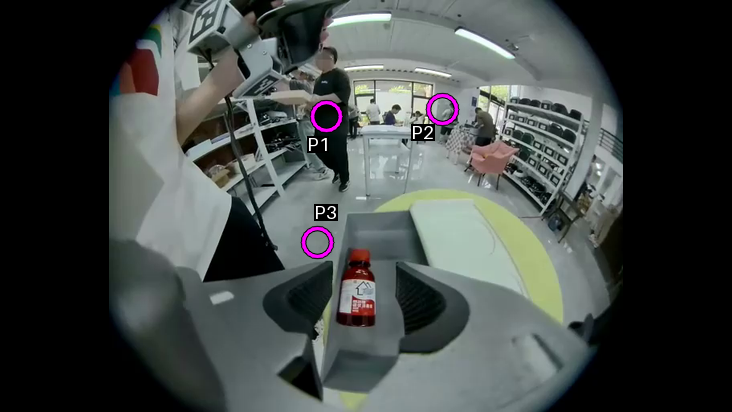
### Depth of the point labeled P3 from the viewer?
112cm.

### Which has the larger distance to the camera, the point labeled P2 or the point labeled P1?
The point labeled P2.

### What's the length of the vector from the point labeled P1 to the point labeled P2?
533cm.

